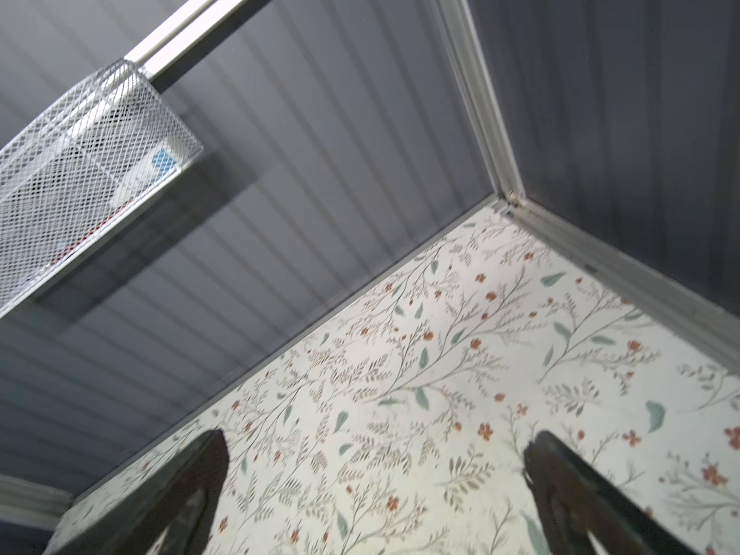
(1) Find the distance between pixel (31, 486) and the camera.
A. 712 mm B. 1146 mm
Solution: A
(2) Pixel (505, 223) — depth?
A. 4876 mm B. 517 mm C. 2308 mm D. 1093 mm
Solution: B
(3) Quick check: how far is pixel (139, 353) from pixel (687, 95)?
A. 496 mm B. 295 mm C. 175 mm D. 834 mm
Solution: D
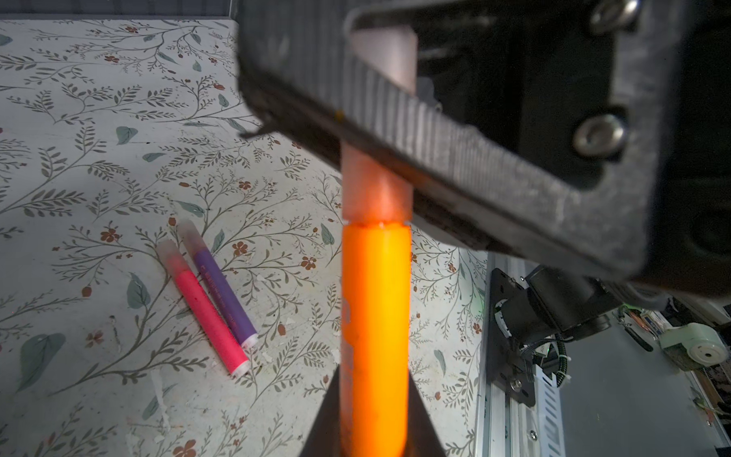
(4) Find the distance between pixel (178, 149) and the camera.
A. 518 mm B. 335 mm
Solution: B
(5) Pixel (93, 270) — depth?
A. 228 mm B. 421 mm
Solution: A
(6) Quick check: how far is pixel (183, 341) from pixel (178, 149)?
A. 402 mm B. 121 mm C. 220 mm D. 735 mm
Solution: C
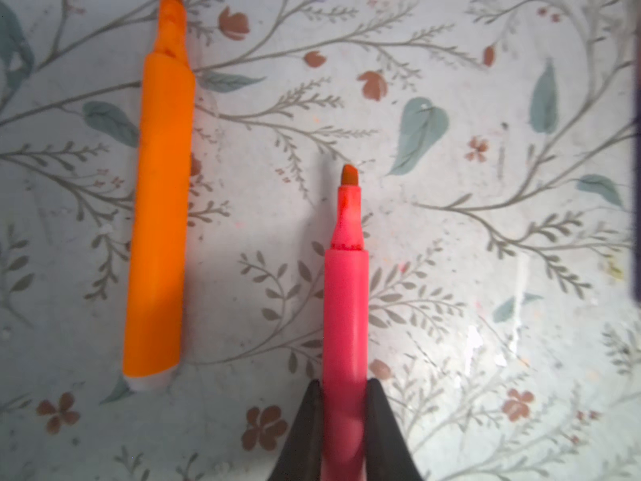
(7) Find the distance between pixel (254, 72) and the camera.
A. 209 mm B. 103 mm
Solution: B
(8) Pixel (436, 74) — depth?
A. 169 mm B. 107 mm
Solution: B
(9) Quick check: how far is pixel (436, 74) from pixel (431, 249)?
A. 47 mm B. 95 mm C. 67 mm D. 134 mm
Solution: C
